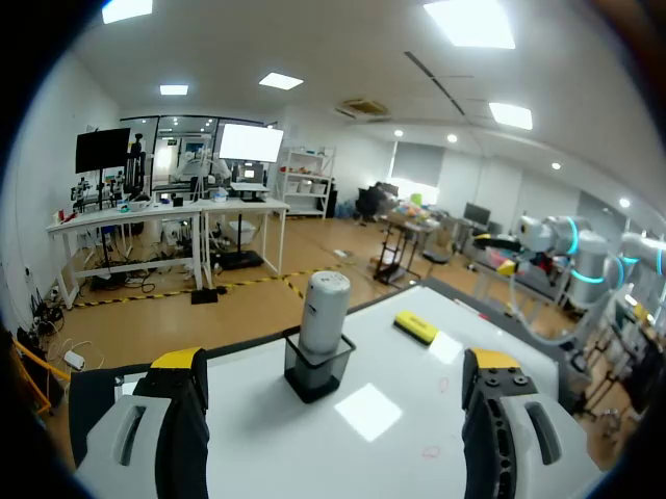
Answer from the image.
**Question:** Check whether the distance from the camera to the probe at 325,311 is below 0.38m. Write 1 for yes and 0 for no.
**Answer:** 1

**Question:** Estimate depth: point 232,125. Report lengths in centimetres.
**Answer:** ~160.9cm

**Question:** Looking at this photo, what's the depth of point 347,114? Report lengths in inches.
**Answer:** ~163.4in

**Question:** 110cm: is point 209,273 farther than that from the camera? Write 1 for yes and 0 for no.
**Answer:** 1

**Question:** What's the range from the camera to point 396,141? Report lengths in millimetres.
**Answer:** ~5113mm

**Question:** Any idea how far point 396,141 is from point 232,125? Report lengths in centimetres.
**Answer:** ~469.1cm

